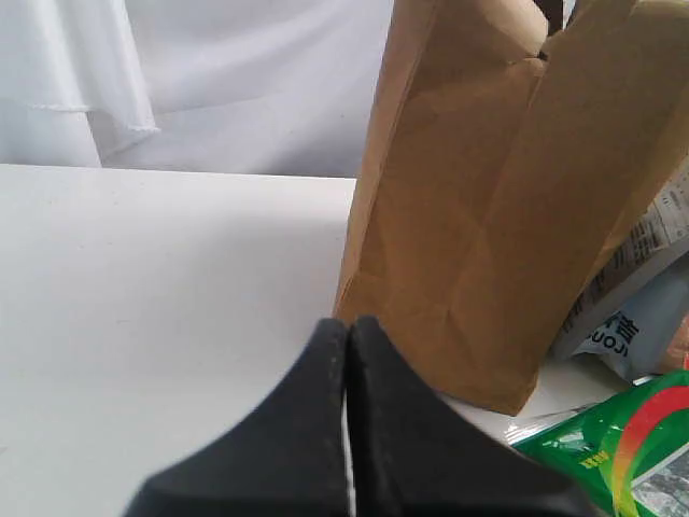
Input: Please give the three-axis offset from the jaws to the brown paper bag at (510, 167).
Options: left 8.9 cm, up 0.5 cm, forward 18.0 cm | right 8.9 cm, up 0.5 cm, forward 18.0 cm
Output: right 8.9 cm, up 0.5 cm, forward 18.0 cm
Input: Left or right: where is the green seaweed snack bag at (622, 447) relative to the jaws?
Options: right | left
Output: right
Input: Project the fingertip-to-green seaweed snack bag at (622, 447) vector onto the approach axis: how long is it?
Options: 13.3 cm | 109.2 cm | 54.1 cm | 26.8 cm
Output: 13.3 cm
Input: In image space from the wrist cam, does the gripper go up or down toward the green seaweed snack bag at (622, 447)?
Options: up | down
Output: down
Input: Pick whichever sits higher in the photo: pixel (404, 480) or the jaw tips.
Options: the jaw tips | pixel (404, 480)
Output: the jaw tips
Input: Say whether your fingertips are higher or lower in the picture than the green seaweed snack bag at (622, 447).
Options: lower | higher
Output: higher
